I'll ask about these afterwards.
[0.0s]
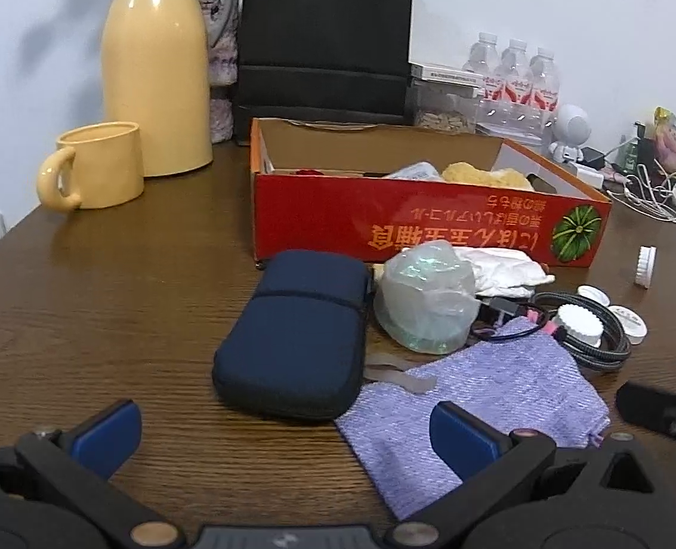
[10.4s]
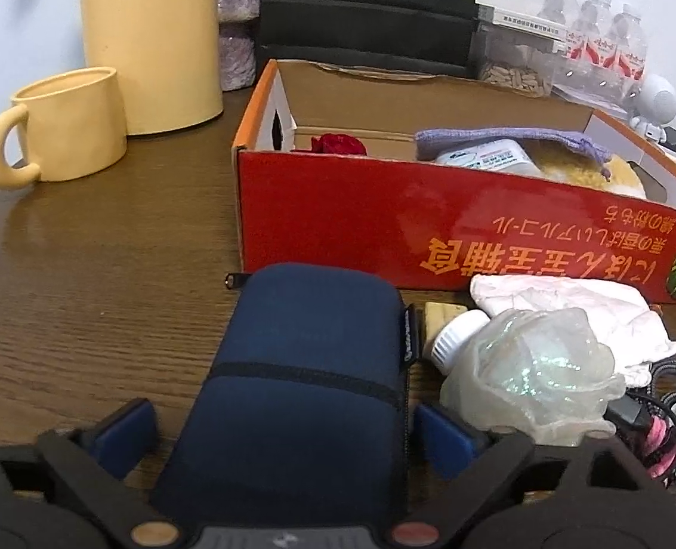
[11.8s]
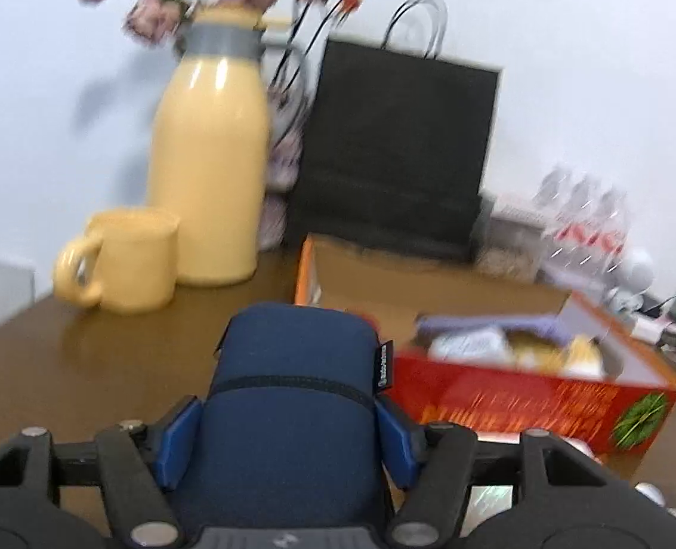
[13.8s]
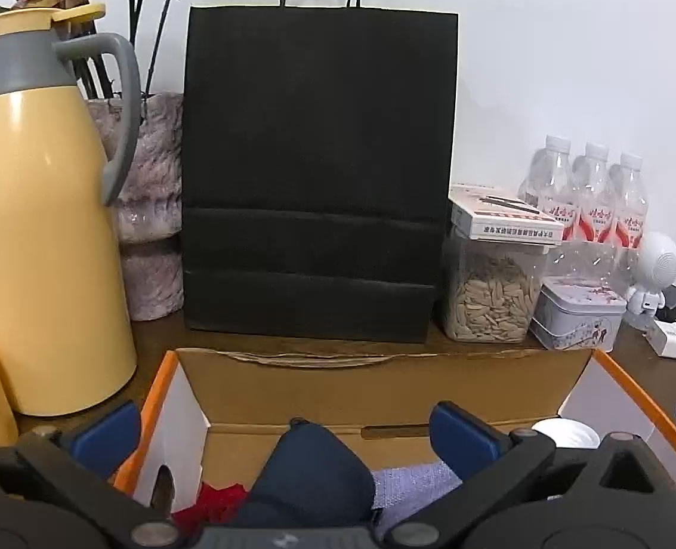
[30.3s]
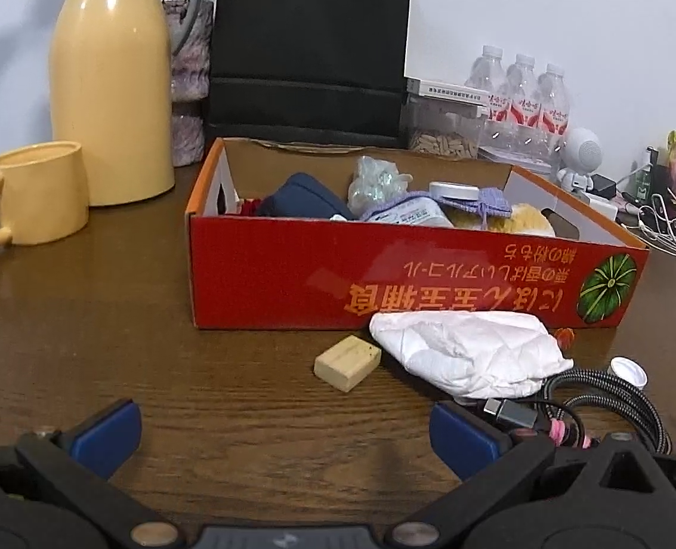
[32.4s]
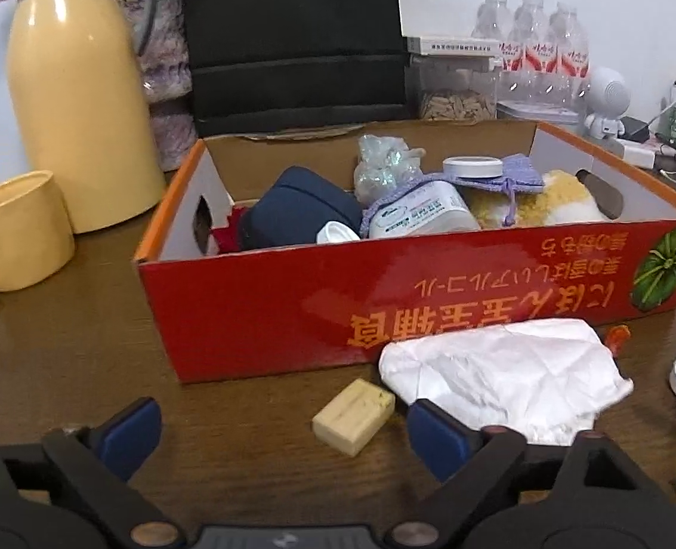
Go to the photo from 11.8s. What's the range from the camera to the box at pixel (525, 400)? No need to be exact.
The box at pixel (525, 400) sits about 0.27m away.
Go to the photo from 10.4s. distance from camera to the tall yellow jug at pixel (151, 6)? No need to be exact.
Depth: 0.32m.
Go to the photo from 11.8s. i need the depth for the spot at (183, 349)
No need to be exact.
Depth: 0.35m.
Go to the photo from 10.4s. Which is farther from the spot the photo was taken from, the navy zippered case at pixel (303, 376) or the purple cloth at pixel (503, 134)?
I think the purple cloth.
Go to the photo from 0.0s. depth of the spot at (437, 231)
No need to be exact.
Estimated at 0.34m.
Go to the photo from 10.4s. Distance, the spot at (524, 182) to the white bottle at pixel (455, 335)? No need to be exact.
~0.08m
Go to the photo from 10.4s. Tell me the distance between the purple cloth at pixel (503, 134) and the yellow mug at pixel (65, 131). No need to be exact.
Around 0.32m, point to point.
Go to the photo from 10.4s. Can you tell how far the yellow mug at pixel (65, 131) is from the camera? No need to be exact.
Approximately 0.28m.
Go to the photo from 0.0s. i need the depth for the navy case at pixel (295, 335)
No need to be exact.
It's roughly 0.22m from the lens.
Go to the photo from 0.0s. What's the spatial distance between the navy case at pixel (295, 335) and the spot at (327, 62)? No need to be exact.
Close to 0.52m.
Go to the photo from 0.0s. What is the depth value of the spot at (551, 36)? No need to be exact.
0.70m.
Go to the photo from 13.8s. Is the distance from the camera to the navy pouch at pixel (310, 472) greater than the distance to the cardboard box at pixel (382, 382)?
No
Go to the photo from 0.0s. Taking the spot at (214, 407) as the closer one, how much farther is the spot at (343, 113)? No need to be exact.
Estimated 0.44m.
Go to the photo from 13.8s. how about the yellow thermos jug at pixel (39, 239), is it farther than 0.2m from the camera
Yes
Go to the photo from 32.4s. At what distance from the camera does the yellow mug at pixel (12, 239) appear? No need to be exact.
0.28m from the camera.
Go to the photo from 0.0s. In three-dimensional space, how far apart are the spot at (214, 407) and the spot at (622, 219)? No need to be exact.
Best guess: 0.62m.
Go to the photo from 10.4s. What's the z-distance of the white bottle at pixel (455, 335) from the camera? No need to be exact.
It's about 0.16m away.
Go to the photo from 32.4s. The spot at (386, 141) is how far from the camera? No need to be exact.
0.36m or so.
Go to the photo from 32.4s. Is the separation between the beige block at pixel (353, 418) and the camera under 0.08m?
No
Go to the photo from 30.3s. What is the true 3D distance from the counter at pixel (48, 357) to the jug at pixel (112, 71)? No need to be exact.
That's roughly 0.30m.
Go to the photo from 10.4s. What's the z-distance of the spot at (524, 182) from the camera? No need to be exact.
Looks like 0.19m.
